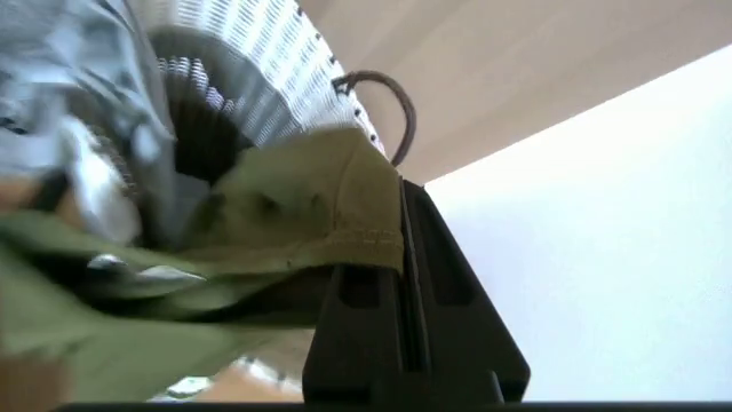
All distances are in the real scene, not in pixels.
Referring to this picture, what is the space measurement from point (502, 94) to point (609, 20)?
0.720 feet

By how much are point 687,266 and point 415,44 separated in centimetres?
57.7

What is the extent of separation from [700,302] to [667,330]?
0.058 m

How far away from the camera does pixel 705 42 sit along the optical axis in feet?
1.949

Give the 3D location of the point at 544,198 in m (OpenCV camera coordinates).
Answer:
(0.352, -0.014, 0.723)

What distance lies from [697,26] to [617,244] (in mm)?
368

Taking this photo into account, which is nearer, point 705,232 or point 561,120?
point 705,232

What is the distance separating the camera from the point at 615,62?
0.668 meters

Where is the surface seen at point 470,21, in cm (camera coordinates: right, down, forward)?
(19.0, -33.1, 66.3)

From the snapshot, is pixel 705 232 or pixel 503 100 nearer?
pixel 705 232

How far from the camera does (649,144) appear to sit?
1.962 feet

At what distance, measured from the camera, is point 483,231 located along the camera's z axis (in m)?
0.819

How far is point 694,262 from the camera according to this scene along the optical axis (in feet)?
1.750

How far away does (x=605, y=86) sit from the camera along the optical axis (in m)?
0.699

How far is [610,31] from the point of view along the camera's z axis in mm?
633

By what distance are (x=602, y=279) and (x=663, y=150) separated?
22.6cm

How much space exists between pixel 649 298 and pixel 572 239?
0.144 meters

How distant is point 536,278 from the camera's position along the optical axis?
0.691m

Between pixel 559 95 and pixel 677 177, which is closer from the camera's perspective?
pixel 677 177

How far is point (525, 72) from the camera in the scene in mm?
731

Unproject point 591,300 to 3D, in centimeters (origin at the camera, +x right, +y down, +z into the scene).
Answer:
(38.1, 15.9, 61.8)
